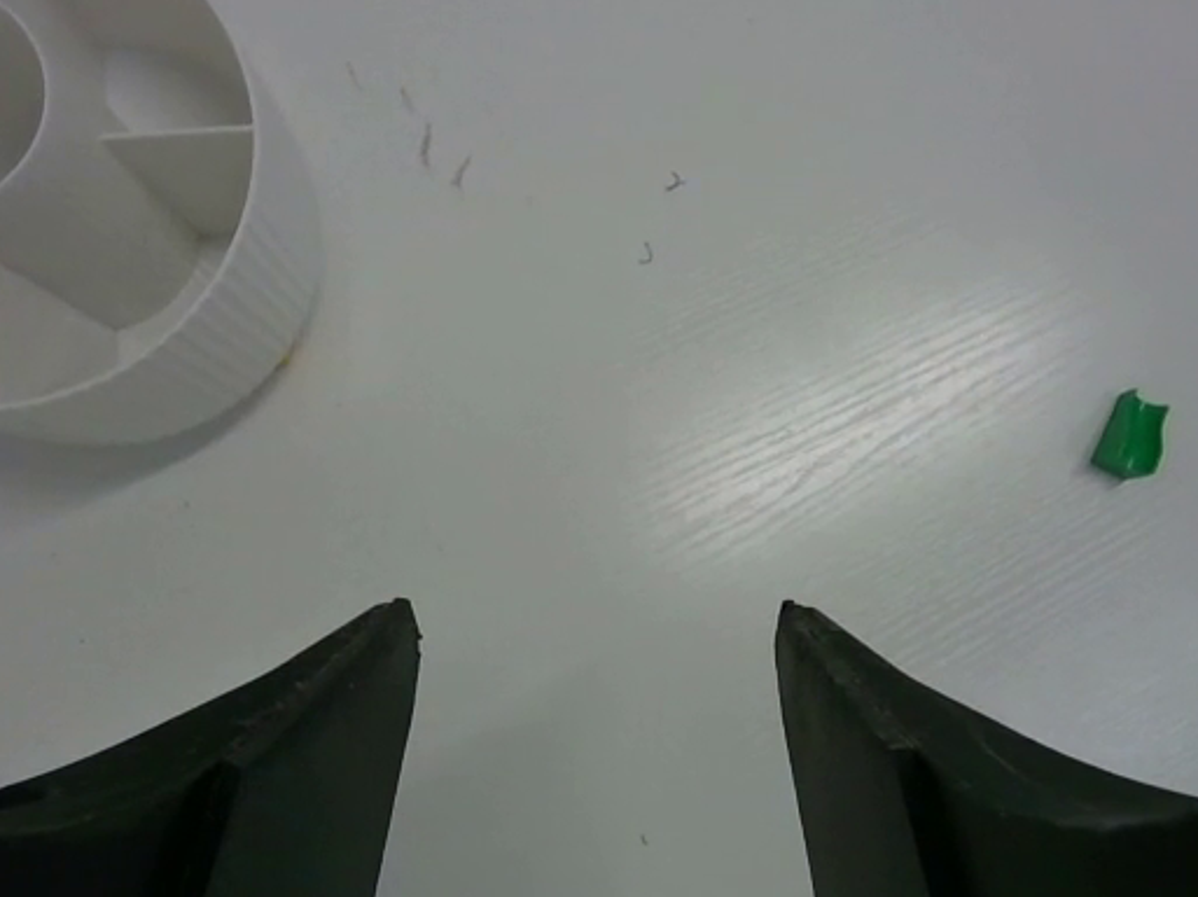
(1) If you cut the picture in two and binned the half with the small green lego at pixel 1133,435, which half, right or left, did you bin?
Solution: Right
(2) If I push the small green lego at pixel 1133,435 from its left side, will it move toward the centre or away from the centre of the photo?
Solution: Away from the centre
